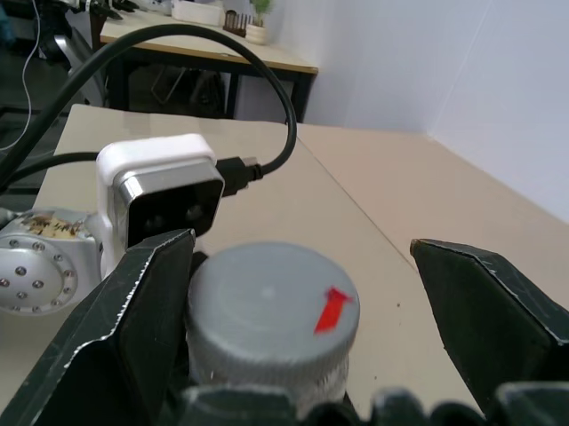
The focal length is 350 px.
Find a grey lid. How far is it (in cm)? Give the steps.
Position in the image: (266, 307)
Endpoints: (188, 306), (354, 339)
Size in pixels = sqrt((354 - 188)**2 + (339 - 306)**2) = 169 px
Real size ~ 4.2 cm
Distance = focal length * real size / size in pixels = 350 * 4.2 / 169 = 8.7 cm
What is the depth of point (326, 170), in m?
0.59
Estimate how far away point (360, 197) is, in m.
0.54
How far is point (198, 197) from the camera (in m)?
0.14
